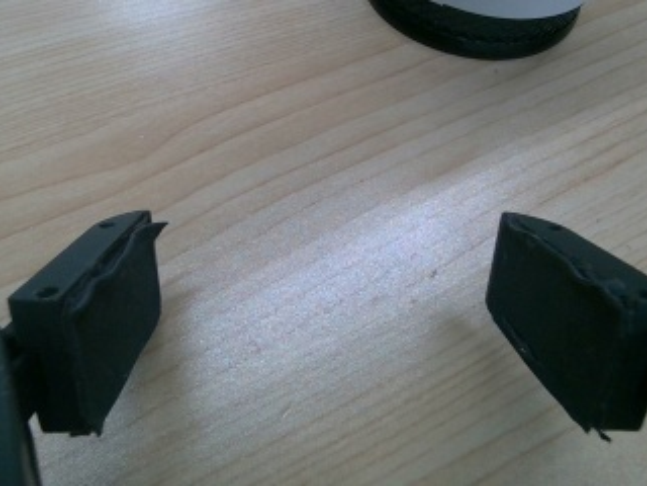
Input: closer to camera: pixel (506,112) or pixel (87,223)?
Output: pixel (87,223)
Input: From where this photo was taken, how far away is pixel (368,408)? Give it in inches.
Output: 3.9
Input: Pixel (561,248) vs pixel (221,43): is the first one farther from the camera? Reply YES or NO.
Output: NO
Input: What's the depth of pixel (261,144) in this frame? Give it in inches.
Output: 5.2
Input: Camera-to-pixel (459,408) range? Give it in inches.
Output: 4.0
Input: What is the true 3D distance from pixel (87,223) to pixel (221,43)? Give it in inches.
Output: 3.1
